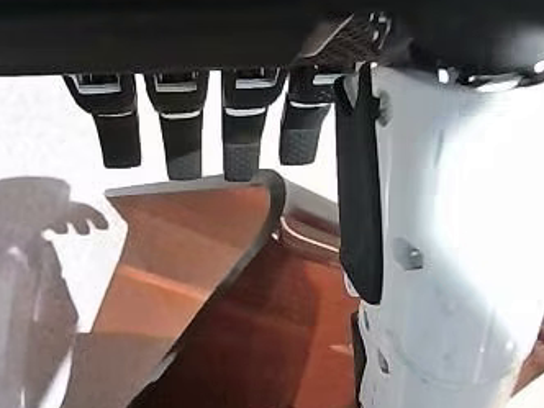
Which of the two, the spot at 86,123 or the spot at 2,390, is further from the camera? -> spot at 86,123
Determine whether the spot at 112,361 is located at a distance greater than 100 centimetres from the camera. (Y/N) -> N
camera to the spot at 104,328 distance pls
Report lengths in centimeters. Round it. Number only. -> 56
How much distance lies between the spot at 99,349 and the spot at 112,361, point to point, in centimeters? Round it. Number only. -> 2
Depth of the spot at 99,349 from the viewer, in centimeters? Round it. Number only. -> 55
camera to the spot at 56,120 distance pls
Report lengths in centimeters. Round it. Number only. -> 56
